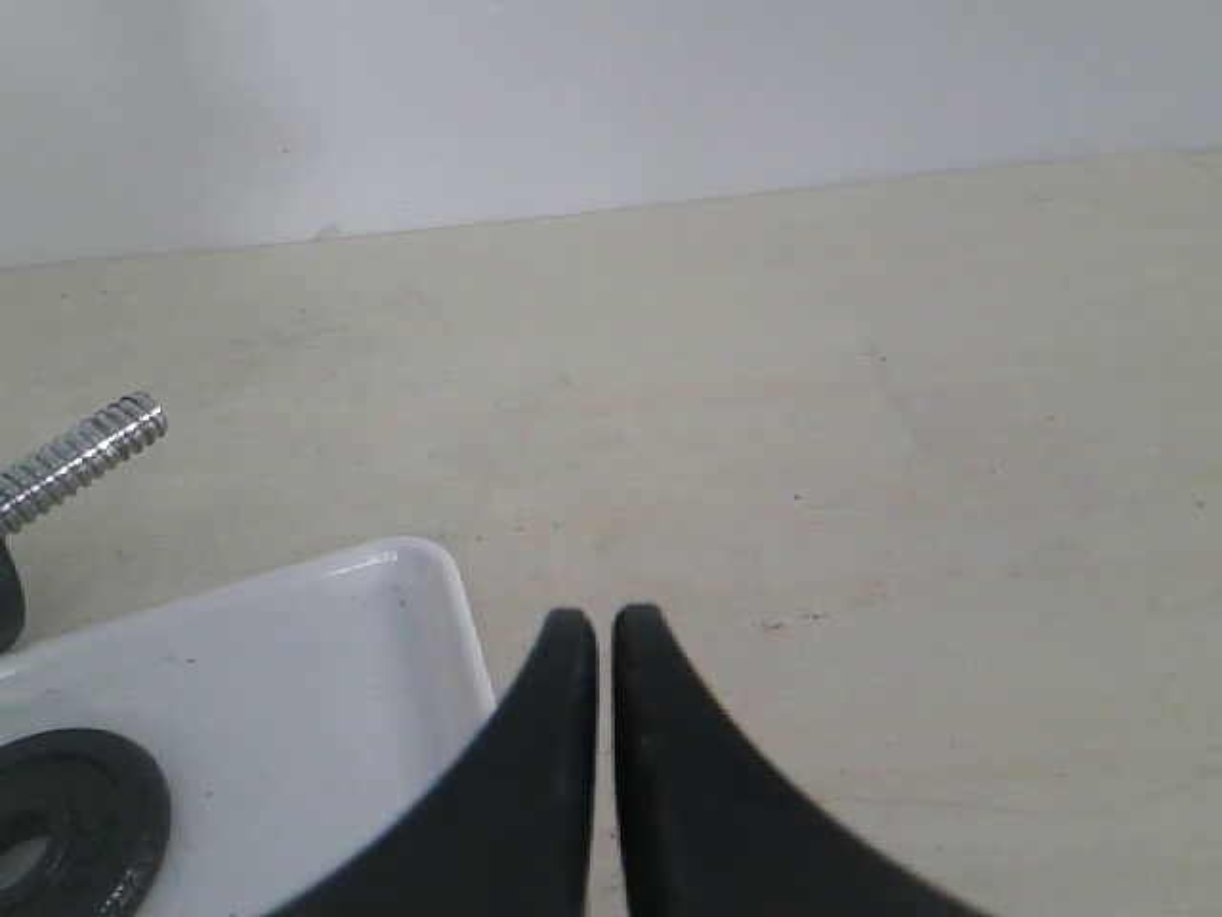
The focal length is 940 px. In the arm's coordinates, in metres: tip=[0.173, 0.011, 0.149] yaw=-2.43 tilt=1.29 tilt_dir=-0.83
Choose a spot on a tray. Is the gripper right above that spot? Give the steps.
Tray: pixel (308, 652)
Where the gripper would land: below the picture
Offset right in the picture ≈ -0.132 m
Offset up in the picture ≈ 0.161 m
Picture right, in the arm's axes = (cos(yaw), sin(yaw)) = (cos(-2.43), sin(-2.43)) = (-0.757, -0.653)
Picture up, in the arm's axes = (-sin(yaw), cos(yaw)) = (0.653, -0.757)
Move = offset right × picture right + offset up × picture up = -0.132 × (-0.757, -0.653) + 0.161 × (0.653, -0.757) = (0.205, -0.036) m
Target = tip + move = (0.173, 0.011) + (0.205, -0.036) = (0.378, -0.025) m
Distance to move = √(0.205² + (-0.036)²) = 0.208 m
Lined up (within 0.02 m)? 0.208 ≥ 0.02, so no
